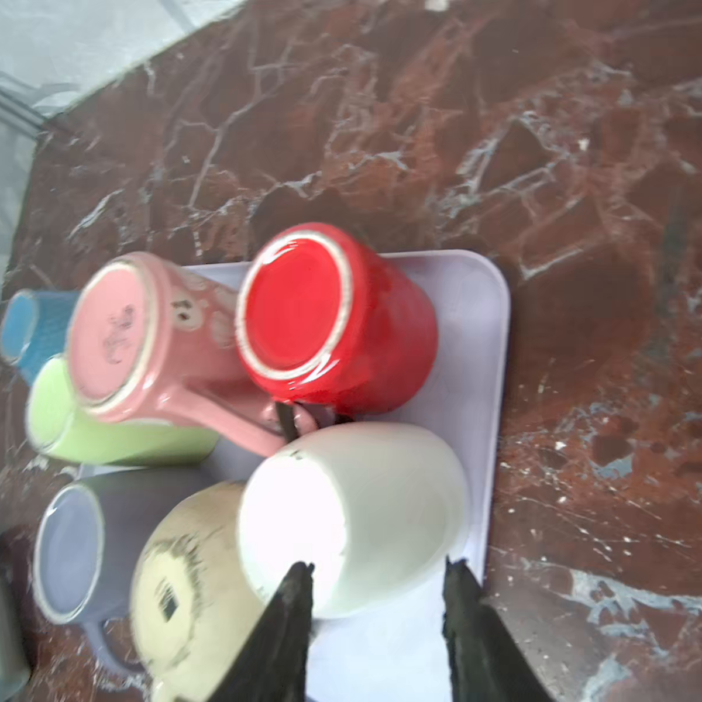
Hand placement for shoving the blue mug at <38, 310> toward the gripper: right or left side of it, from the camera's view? left
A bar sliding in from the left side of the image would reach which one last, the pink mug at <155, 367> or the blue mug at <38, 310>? the pink mug
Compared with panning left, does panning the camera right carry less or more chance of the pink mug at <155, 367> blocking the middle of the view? less
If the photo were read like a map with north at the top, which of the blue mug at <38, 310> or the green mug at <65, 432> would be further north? the blue mug
